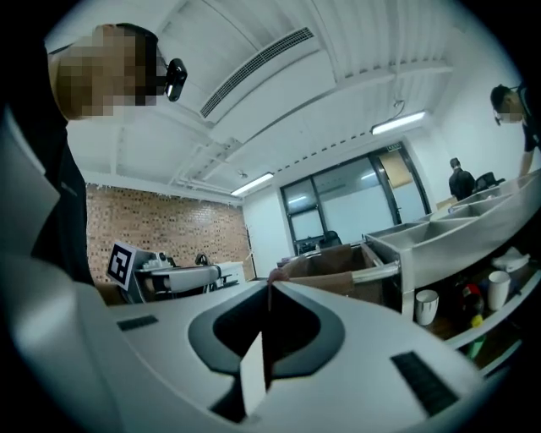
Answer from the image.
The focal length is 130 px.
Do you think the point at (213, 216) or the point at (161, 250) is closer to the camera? The point at (161, 250).
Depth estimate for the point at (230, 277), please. 2.61 m.
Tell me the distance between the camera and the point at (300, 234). 3.39 m.
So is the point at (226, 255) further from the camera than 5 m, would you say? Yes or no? No.
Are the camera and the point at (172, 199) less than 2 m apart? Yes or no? No.
